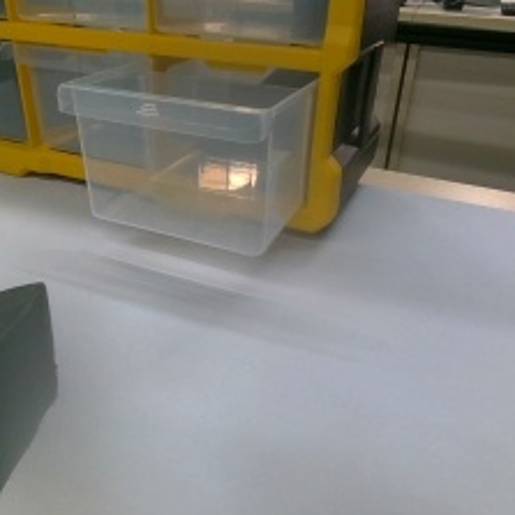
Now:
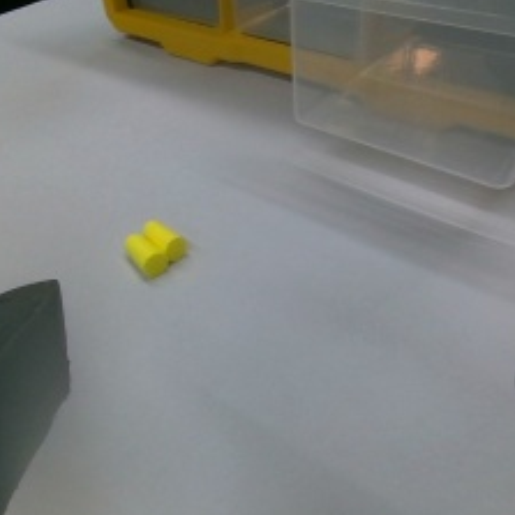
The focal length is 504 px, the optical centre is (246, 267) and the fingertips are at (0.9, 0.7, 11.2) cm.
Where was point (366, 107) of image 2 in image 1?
[158, 204]
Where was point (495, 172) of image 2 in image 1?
[253, 245]
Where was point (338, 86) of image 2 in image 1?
[132, 188]
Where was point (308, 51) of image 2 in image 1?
[106, 162]
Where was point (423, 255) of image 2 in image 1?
[205, 315]
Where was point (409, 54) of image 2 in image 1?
[194, 164]
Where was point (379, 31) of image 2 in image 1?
[164, 145]
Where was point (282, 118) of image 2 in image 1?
[89, 219]
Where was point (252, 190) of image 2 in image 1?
[56, 277]
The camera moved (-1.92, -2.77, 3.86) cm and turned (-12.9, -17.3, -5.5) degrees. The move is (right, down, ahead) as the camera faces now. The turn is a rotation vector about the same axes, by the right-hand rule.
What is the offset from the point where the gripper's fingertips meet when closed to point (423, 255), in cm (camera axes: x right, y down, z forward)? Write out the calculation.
Same point in image 1: (205, 315)
Lens distortion: small
With the camera's turn undone = (205, 315) rotated by (12.9, 17.3, 5.5) degrees = (361, 203)
Shift in x = 361 - 423 = -62 px
Pixels from centre = 361 - 246 = 115 px
Depth = (focal length * move right - pixels from centre * move ahead) / shift = (504 * (-1.92) - 115 * 3.86) / (-62) = (-967.68 - 443.9) / (-62) = -1411.58 / (-62) = 22.8 cm
Right of the camera = (x - centre x) * depth / focal length = (423 - 246) * 22.8 / 504 = 8.0 cm
Down from the camera = (y - centre y) * depth / focal length = (255 - 267) * 22.8 / 504 = -0.5 cm
Offset = (right, down, depth) - fingertips = (8.0, -0.5, 22.8) - (0.9, 0.7, 11.2) = (7.1, -1.2, 11.6) cm
Between the fingers? no
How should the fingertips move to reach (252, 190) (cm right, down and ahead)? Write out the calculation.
Same point in image 1: (56, 277)
Lens distortion: small
With the camera's turn undone = (56, 277) rotated by (12.9, 17.3, 5.5) degrees = (220, 154)
Shift in y = 154 - 190 = -36 px
Pixels from centre = 154 - 267 = -113 px
Depth = (focal length * move down - pixels from centre * move ahead) / shift = (504 * (-2.77) - (-113) * 3.86) / (-36) = (-1396.08 - (-436.18)) / (-36) = -959.9 / (-36) = 26.7 cm
Right of the camera = (x - centre x) * depth / focal length = (252 - 246) * 26.7 / 504 = 0.3 cm
Down from the camera = (y - centre y) * depth / focal length = (190 - 267) * 26.7 / 504 = -4.1 cm
Offset = (right, down, depth) - fingertips = (0.3, -4.1, 26.7) - (0.9, 0.7, 11.2) = (-0.6, -4.8, 15.5) cm
Between the fingers? no
